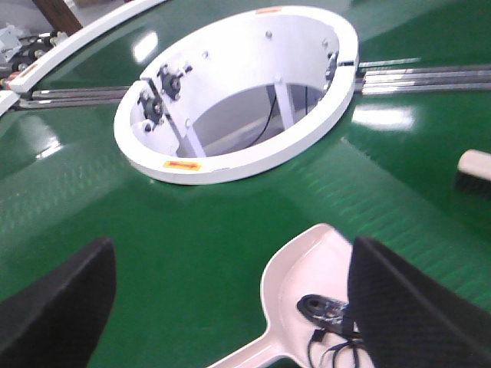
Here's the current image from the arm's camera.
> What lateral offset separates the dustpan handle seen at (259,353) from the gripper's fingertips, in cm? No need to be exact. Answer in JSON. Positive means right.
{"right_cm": 3}
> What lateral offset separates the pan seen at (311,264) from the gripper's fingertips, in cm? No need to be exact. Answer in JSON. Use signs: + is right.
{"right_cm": 11}
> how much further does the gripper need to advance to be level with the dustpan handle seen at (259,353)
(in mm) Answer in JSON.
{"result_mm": 206}
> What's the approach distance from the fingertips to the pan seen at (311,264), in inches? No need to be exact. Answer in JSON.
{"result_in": 14}
